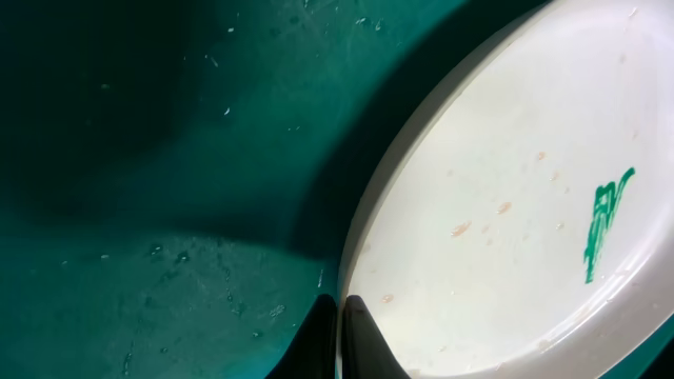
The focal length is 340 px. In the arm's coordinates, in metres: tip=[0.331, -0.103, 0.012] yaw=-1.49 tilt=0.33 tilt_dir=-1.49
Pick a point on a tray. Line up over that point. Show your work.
Tray: pixel (484, 211)
Spot straight below the gripper: (319, 273)
Offset right in the image ≈ 0.059 m
Offset up in the image ≈ 0.014 m
Image right, in the arm's axes = (cos(yaw), sin(yaw)) = (cos(-1.49), sin(-1.49)) = (0.081, -0.997)
Image up, in the arm's axes = (-sin(yaw), cos(yaw)) = (0.997, 0.081)
Move = offset right * image right + offset up * image up = 0.059 * (0.081, -0.997) + 0.014 * (0.997, 0.081) = (0.019, -0.058) m
New position = tip + move = (0.331, -0.103) + (0.019, -0.058) = (0.350, -0.161) m
Distance to move = sqrt(0.019^2 + (-0.058)^2) = 0.061 m
Lined up to begin with (within 0.02 m)? 0.061 >= 0.02, so no
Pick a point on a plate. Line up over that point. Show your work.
Plate: pixel (506, 212)
Spot straight below the gripper: (319, 273)
Offset right in the image ≈ 0.069 m
Offset up in the image ≈ 0.011 m
Image right, in the arm's axes = (cos(yaw), sin(yaw)) = (cos(-1.49), sin(-1.49)) = (0.081, -0.997)
Image up, in the arm's axes = (-sin(yaw), cos(yaw)) = (0.997, 0.081)
Move = offset right * image right + offset up * image up = 0.069 * (0.081, -0.997) + 0.011 * (0.997, 0.081) = (0.017, -0.068) m
New position = tip + move = (0.331, -0.103) + (0.017, -0.068) = (0.348, -0.171) m
Distance to move = sqrt(0.017^2 + (-0.068)^2) = 0.070 m
Lined up to begin with (within 0.02 m)? 0.070 >= 0.02, so no
